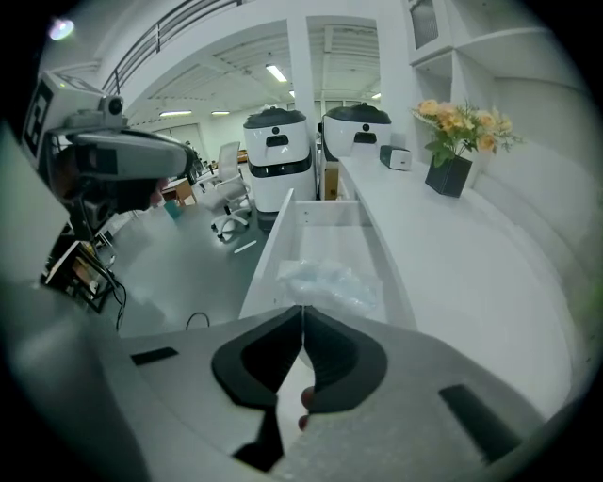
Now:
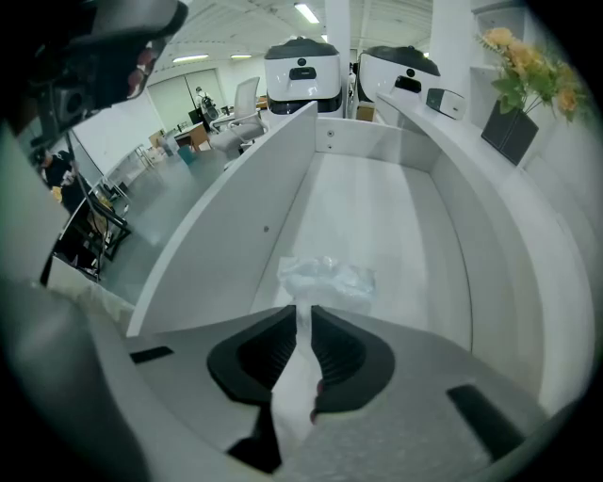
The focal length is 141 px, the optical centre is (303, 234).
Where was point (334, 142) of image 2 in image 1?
[309, 218]
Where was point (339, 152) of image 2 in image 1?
[314, 224]
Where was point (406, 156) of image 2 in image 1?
[365, 218]
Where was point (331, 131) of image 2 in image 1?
[306, 211]
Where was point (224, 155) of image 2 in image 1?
[211, 213]
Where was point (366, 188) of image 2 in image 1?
[336, 254]
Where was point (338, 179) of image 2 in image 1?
[316, 249]
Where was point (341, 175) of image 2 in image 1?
[318, 245]
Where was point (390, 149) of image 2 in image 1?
[352, 215]
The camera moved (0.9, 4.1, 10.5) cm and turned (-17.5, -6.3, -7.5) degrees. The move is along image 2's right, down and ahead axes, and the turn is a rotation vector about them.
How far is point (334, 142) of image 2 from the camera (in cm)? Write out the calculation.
In image 1: (309, 218)
Lens distortion: too large to triangulate
Depth by eye ≈ 28.9 cm
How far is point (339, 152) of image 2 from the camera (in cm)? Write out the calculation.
In image 1: (314, 224)
Lens distortion: too large to triangulate
Depth by eye ≈ 30.4 cm
